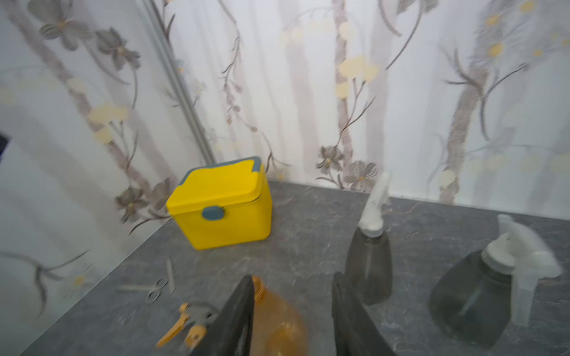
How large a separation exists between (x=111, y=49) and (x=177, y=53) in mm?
168

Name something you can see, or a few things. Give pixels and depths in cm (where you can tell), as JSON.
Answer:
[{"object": "clear nozzle", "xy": [375, 203]}, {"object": "scissors", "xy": [154, 289], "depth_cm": 46.3}]

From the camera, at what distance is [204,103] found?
0.70 metres

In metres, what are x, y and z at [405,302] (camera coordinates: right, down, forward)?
(0.205, 0.211, 0.352)

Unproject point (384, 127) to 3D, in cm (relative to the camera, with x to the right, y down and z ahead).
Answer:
(23.8, -10.6, 50.0)

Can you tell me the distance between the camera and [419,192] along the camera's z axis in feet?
1.76

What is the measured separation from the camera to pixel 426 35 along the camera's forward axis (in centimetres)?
38.9

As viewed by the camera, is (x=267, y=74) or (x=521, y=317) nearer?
(x=521, y=317)

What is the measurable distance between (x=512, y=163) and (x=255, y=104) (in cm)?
63.3

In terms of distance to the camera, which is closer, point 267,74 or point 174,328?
point 174,328

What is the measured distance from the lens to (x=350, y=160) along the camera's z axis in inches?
22.87

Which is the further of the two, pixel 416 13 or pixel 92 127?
pixel 92 127

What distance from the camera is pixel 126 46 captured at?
0.56 meters

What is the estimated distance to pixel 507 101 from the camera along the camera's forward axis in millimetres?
383

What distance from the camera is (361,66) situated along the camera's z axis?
0.46 meters

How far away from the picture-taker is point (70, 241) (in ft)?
1.64

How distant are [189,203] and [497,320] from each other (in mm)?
528

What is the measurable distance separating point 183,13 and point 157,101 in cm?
25.2
